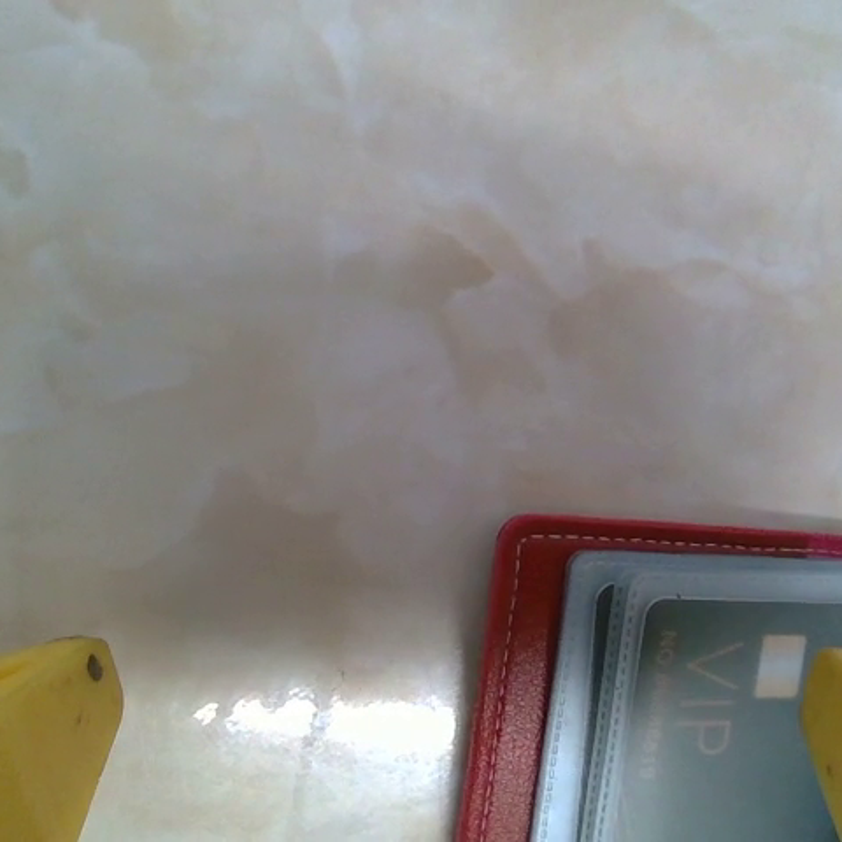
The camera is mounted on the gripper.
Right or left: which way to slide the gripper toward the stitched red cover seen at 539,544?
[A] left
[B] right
[B] right
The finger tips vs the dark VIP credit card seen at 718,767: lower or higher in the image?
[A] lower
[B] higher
[B] higher
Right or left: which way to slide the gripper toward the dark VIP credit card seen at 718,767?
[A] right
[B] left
[A] right
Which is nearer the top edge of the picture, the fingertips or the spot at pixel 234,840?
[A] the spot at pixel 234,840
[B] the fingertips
[B] the fingertips
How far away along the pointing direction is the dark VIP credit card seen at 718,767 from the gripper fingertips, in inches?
0.5 inches
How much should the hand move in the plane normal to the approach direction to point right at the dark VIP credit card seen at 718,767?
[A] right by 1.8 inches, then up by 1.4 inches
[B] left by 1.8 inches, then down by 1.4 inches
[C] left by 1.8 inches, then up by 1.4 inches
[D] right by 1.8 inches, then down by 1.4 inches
[D] right by 1.8 inches, then down by 1.4 inches
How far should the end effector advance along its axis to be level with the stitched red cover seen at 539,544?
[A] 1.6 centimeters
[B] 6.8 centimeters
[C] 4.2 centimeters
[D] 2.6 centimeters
[D] 2.6 centimeters
